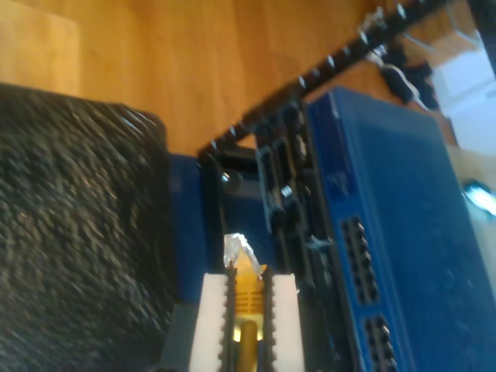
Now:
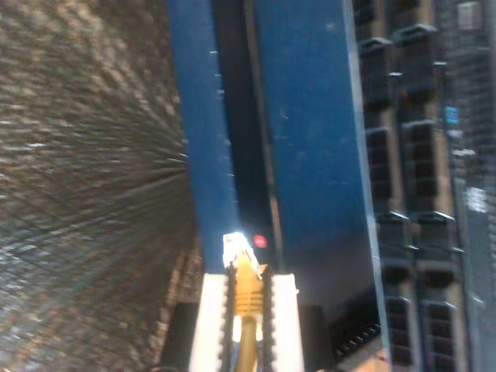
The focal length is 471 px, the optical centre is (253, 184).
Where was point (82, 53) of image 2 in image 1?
[126, 299]
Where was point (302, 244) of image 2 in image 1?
out of view
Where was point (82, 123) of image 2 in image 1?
[122, 339]
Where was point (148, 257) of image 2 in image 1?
out of view
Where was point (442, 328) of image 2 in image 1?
out of view
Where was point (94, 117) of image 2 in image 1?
[129, 335]
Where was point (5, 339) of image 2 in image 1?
out of view
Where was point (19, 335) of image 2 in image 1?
out of view
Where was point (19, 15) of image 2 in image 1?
[96, 284]
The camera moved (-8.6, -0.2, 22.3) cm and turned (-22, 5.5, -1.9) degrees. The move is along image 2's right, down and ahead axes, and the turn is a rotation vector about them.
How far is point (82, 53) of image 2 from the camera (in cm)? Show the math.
Same point in image 1: (126, 299)
Lens distortion: small
With the camera's turn undone = (126, 299) rotated by (22, -5.5, 1.9) degrees = (77, 111)
Disparity in y = 111 - 53 = 58 px
Pixels from centre = 111 - 184 = -73 px
Depth = (focal length * move down - pixels from centre * move ahead) / disparity = (471 * (-0.2) - (-73) * 22.3) / 58 = (-94.2 - (-1627.9)) / 58 = 1533.7 / 58 = 26.4 cm
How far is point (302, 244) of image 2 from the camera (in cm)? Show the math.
Same point in image 1: out of view, so can't triangulate
Depth by eye: about 47.7 cm
